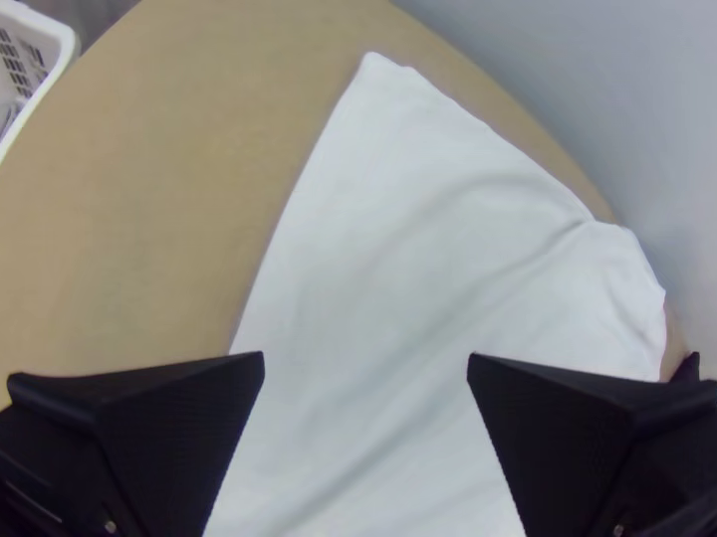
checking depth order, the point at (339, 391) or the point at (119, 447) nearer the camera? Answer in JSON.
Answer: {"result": "point at (119, 447)"}
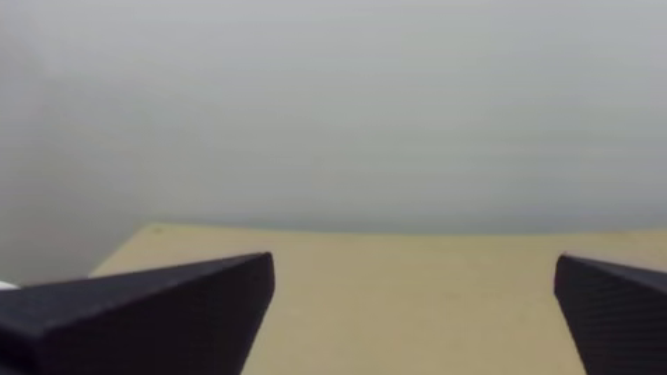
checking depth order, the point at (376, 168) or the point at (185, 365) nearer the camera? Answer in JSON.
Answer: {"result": "point at (185, 365)"}
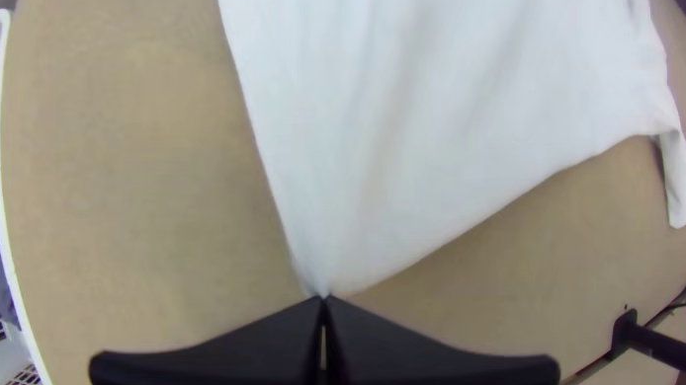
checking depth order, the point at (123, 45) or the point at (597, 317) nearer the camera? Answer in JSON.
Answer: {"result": "point at (123, 45)"}
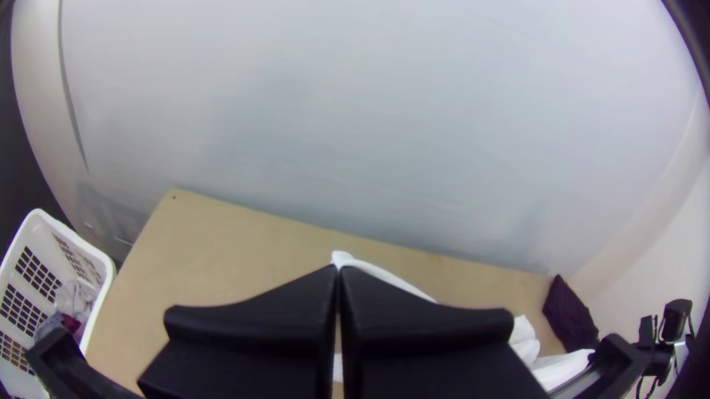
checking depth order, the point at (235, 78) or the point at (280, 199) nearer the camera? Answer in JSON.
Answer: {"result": "point at (235, 78)"}
